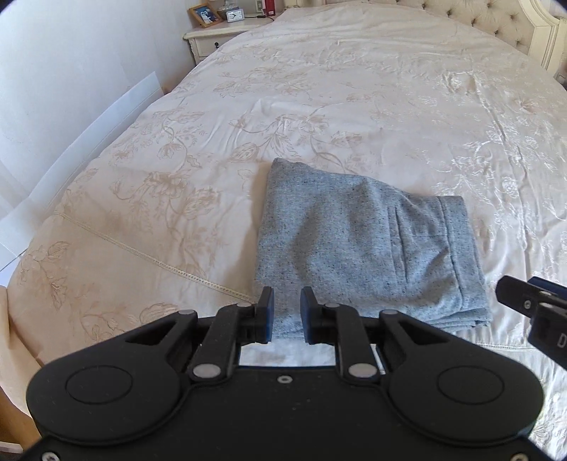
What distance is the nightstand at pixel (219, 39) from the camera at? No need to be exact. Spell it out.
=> one thousand four hundred nine millimetres
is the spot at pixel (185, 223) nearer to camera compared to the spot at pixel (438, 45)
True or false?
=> true
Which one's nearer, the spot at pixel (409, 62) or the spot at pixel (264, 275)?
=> the spot at pixel (264, 275)
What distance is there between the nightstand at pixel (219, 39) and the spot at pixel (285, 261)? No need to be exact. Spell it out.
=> one thousand eight hundred thirty-seven millimetres
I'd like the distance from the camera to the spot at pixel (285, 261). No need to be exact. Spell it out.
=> three hundred twenty-six millimetres
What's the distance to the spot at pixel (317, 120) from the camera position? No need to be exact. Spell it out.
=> five hundred three millimetres
